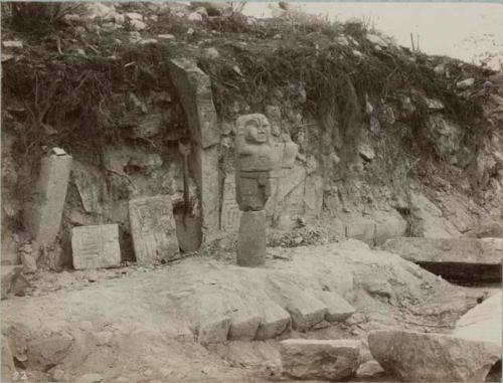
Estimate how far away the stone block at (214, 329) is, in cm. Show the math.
Opposite edges: (197, 331), (229, 331)
True size ~ 30.4 cm
Size in the image = 229 - 197 = 32 px
Focal length ~ 670 px
Depth = focal length * true size / size in the image = 670 * 30.4 / 32 = 636.5 cm
